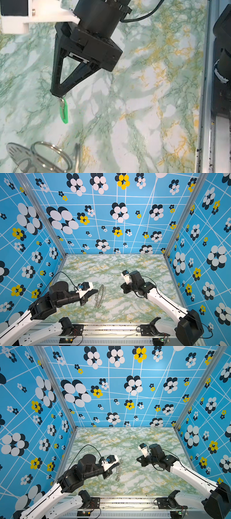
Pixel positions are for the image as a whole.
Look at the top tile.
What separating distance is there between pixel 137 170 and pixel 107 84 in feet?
0.592

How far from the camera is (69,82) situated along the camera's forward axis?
0.314 metres

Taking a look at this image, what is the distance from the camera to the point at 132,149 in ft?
1.485

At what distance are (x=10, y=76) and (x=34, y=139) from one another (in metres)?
0.178

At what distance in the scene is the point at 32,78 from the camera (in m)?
0.544

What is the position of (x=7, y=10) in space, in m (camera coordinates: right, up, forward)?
(-0.118, 0.078, 0.236)

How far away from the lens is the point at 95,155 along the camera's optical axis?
44.3 cm

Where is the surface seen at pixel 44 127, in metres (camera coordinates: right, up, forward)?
(-0.145, -0.079, 0.471)

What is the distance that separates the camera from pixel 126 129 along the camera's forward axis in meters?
0.475

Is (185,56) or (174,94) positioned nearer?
(174,94)

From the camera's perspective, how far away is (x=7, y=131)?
0.463 meters

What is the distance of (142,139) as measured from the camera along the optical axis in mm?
465

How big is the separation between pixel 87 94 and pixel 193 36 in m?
0.301

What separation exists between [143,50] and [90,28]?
343 mm

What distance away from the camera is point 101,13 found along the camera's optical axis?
0.263m

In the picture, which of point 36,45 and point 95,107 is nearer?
point 95,107
